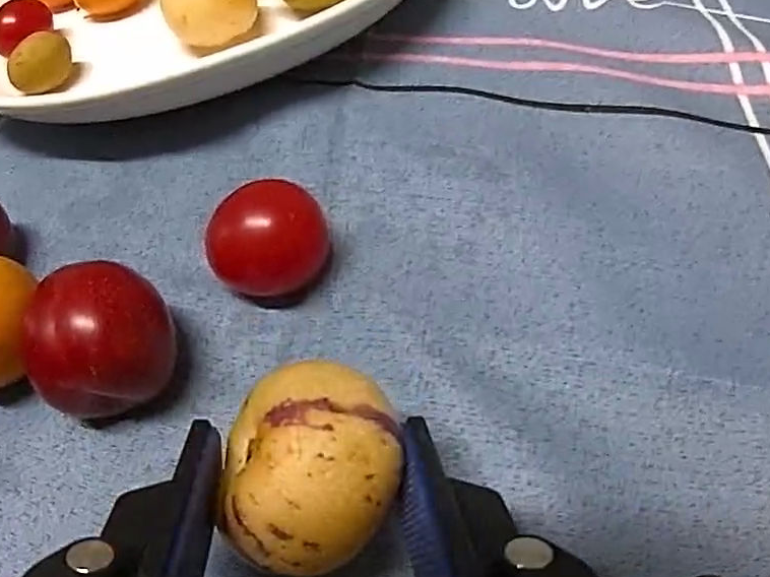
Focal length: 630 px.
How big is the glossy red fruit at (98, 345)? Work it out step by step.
Actual span ≈ 3.7 cm
Edges: (85, 263), (110, 416)
Apparent span = sqrt((110 - 85)^2 + (416 - 263)^2) = 155 px
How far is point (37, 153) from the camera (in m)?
0.225
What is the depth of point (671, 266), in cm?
14.8
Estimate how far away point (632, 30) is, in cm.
20.1
